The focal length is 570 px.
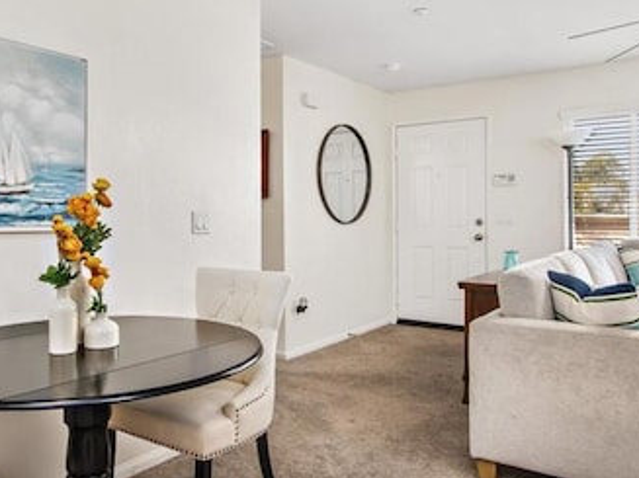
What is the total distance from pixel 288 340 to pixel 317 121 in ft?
6.07

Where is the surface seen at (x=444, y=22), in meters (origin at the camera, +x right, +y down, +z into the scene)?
(0.83, -1.46, 3.77)

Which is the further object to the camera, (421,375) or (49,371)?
(421,375)

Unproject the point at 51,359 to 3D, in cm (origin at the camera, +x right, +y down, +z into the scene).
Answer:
(-75, 34, 157)

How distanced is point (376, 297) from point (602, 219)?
7.02ft

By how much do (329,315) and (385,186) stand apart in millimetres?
1630

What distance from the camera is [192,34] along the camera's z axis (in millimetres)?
2765

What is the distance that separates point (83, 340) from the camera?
5.72 feet

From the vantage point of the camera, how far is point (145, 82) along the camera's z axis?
254cm

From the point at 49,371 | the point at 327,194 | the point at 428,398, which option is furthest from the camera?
the point at 327,194

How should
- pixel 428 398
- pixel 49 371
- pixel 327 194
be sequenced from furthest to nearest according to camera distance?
1. pixel 327 194
2. pixel 428 398
3. pixel 49 371

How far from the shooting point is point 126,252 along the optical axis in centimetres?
247

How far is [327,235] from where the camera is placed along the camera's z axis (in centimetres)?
497

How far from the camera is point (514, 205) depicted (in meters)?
5.35

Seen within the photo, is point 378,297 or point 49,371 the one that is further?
point 378,297

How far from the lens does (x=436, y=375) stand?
4.04 m

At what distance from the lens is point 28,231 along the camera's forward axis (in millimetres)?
2061

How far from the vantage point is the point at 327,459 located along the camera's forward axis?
8.77 feet

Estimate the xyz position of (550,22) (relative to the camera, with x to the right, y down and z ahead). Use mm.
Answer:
(1530, -1455, 3800)

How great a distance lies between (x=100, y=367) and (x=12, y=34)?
4.35 feet

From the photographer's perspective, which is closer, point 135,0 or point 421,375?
point 135,0

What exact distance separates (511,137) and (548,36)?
1.36m

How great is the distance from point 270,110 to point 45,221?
104 inches
